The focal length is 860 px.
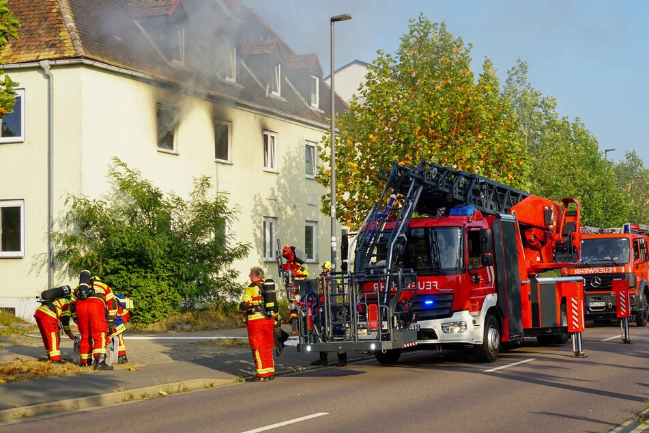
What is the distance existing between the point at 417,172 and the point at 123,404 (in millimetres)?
6965

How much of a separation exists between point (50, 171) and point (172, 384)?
12248 millimetres

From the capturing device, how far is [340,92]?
5097 cm

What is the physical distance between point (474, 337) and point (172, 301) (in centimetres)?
974

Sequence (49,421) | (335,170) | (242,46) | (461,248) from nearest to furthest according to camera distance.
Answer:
(49,421)
(461,248)
(335,170)
(242,46)

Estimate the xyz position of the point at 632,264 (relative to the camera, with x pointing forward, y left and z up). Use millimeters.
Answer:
(24406, -8719, -1360)

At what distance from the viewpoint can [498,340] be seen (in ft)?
49.9

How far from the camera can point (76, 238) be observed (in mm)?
21250

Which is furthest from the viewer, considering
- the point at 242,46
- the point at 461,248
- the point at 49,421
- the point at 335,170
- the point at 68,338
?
the point at 242,46

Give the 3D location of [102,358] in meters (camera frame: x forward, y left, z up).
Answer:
(13.66, 3.51, -2.25)

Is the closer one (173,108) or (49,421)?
(49,421)

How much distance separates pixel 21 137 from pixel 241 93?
26.2 ft

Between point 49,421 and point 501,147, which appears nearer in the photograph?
point 49,421

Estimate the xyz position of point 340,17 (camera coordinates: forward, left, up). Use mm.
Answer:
(23438, -445, 5400)

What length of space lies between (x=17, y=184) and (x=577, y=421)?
18.0 meters

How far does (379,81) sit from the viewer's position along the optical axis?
27.6 m

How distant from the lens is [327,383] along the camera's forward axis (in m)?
12.8

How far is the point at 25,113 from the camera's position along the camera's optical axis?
76.1 feet

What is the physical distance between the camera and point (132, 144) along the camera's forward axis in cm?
2417

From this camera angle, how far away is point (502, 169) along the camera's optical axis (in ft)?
87.6

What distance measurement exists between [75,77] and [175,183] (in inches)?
183

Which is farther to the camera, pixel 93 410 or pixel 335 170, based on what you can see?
pixel 335 170

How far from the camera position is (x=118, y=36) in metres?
24.8
